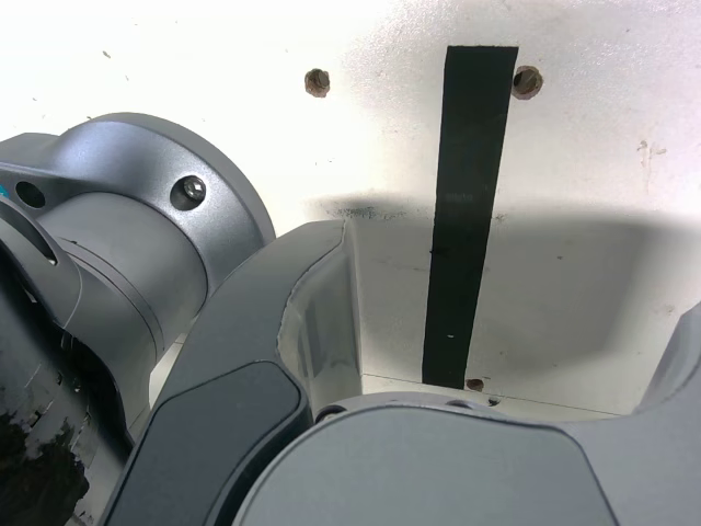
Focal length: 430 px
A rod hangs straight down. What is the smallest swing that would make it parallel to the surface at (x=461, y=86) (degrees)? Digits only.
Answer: 90
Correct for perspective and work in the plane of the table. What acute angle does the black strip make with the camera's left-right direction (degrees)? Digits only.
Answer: 87
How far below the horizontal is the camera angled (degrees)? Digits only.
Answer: 53
